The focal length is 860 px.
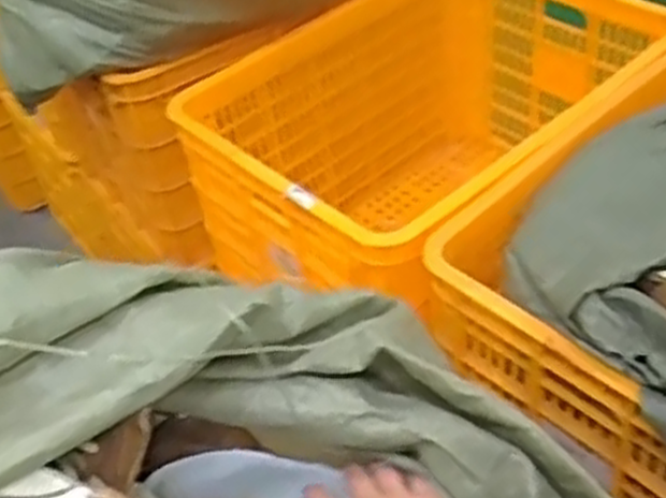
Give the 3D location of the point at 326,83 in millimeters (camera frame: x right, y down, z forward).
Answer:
(-10, -250, 1292)

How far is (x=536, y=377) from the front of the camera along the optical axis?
837 mm

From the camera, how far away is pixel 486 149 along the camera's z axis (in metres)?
1.598

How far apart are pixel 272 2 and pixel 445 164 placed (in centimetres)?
49.5

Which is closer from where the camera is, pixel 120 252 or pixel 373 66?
pixel 373 66

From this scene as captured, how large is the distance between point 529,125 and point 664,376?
2.980 ft

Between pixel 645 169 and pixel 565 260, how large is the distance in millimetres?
180

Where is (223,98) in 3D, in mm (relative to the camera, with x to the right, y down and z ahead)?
(-146, -202, 1154)

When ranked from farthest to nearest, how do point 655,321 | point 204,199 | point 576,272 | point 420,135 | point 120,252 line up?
point 120,252 > point 420,135 > point 204,199 > point 576,272 > point 655,321

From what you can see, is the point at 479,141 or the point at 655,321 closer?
the point at 655,321

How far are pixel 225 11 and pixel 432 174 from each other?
52.5 centimetres

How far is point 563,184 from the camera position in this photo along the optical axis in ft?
2.708

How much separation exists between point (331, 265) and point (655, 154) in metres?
0.382

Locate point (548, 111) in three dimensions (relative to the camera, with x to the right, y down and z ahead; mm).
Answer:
(370, -237, 1463)

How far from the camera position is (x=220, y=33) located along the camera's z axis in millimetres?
1194

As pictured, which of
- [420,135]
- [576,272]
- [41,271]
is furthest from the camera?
[420,135]

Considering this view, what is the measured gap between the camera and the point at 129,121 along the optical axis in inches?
49.61

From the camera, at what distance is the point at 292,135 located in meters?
1.278

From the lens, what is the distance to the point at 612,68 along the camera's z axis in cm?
129.2

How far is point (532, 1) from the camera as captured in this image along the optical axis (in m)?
1.315

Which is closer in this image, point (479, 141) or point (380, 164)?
point (380, 164)

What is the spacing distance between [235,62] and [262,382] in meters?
0.661

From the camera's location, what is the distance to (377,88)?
1.369 metres
